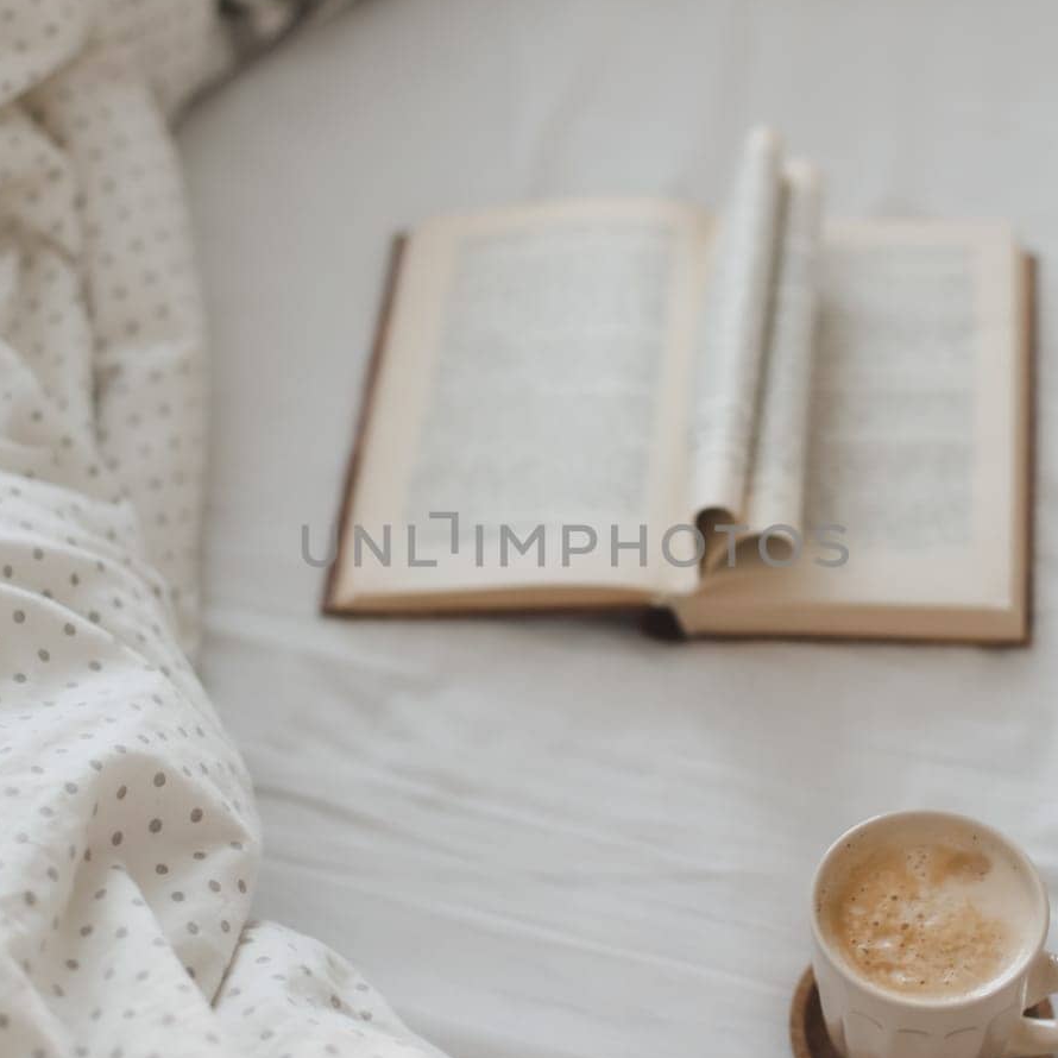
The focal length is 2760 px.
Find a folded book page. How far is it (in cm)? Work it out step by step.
Position in the image: (735, 340)
Endpoints: (709, 558), (762, 127)
Apparent size = √((762 - 709)² + (558 - 127)²) = 434 px
True size ≈ 17.6 cm
Distance from the camera = focal length × true size / apparent size = 2760 × 17.6 / 434 = 111.9 cm
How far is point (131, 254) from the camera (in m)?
1.17
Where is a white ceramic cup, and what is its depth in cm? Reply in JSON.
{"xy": [971, 1020], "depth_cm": 90.7}
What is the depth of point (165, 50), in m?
1.26
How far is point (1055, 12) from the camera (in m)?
1.29
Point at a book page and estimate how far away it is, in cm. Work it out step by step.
Position in the image: (905, 447)
Endpoints: (858, 630), (957, 226)
Apparent size = √((957 - 858)² + (630 - 226)²) = 416 px
True size ≈ 17.0 cm
Distance from the camera = focal length × true size / apparent size = 2760 × 17.0 / 416 = 112.8 cm
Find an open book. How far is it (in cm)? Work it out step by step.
Position in the image: (700, 421)
Endpoints: (364, 421), (1026, 421)
Apparent size = 1026 - 364 = 662 px
True size ≈ 27.3 cm
Distance from the camera = focal length × true size / apparent size = 2760 × 27.3 / 662 = 113.8 cm
